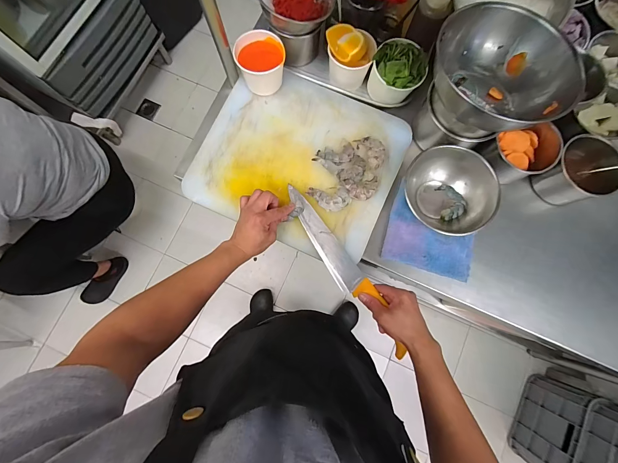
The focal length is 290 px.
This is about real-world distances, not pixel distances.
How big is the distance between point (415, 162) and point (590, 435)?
3.878ft

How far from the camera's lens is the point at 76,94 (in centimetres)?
113.9

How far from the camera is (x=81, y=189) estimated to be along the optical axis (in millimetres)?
918

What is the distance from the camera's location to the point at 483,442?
14.62 inches

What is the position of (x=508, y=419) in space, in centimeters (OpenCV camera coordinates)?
(84.8, 80.3, 123.7)

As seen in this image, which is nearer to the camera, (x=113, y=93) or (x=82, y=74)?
(x=82, y=74)

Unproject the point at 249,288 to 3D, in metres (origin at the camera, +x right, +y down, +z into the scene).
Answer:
(-0.288, 0.276, 1.374)

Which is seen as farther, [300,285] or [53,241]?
[300,285]

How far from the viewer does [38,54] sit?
96.3cm

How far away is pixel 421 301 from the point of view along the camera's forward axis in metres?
1.248

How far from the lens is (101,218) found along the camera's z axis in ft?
3.558

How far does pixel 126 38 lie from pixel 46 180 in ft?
2.573

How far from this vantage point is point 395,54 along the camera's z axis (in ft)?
1.784

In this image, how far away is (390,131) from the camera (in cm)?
59.1

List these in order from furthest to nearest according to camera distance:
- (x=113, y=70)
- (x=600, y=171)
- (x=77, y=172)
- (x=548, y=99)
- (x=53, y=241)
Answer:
(x=113, y=70) → (x=53, y=241) → (x=77, y=172) → (x=600, y=171) → (x=548, y=99)

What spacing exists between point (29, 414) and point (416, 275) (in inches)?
21.80

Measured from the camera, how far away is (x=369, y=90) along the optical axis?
63.4 centimetres

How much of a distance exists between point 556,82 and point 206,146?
601 mm

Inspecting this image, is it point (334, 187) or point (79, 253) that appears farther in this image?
point (79, 253)

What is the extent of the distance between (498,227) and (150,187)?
4.565 feet

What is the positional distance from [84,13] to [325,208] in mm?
1235

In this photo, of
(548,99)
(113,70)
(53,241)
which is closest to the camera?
(548,99)

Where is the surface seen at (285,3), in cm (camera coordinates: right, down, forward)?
(-4.6, -45.1, 56.0)
